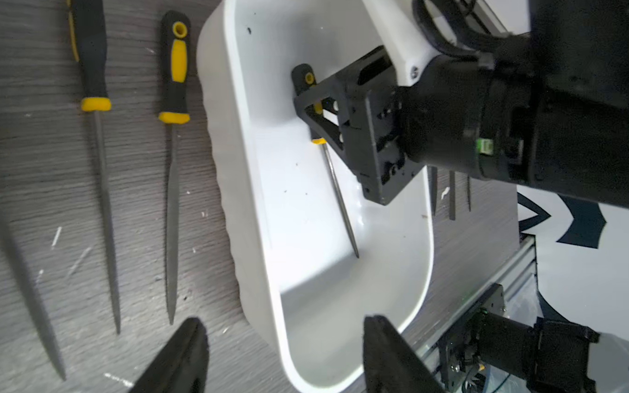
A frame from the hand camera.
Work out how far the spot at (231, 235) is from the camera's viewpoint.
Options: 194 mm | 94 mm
194 mm
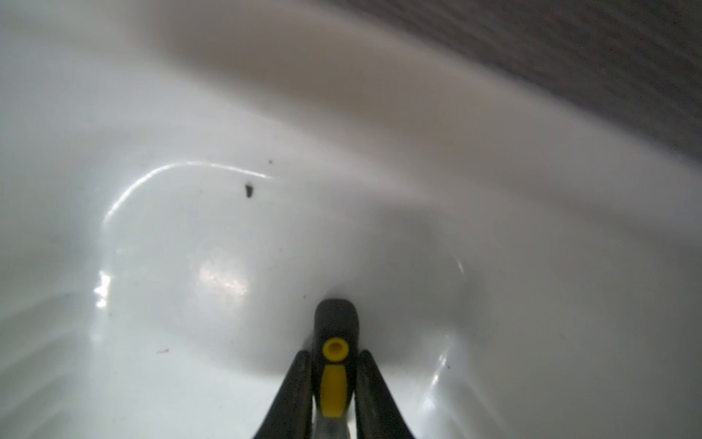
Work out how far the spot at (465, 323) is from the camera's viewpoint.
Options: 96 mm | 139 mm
96 mm
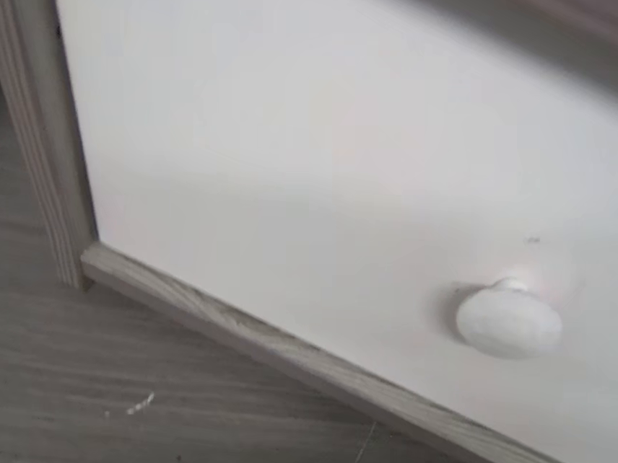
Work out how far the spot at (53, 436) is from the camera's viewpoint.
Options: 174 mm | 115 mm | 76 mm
174 mm
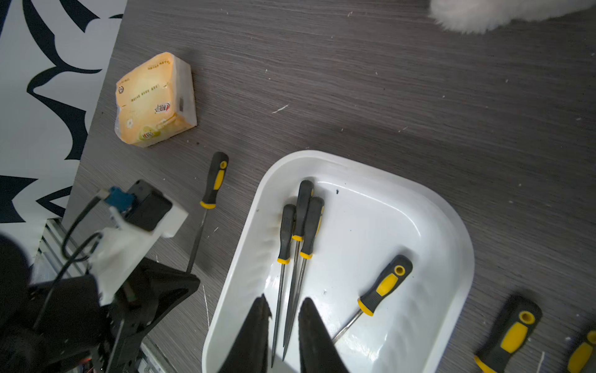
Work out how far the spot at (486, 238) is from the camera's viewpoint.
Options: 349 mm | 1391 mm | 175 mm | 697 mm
175 mm
